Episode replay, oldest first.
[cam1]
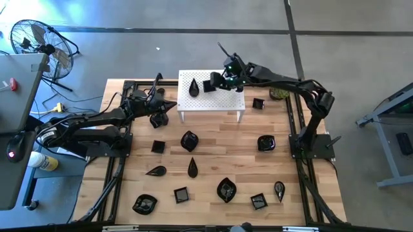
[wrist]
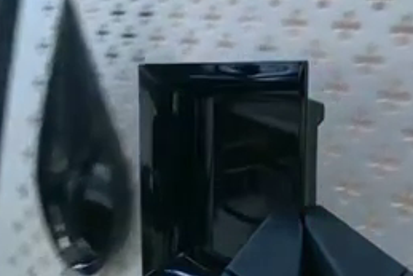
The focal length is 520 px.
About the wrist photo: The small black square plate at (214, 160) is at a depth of thirteen centimetres.
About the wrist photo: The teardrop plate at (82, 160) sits seventeen centimetres from the camera.
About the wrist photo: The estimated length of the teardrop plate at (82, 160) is nine centimetres.
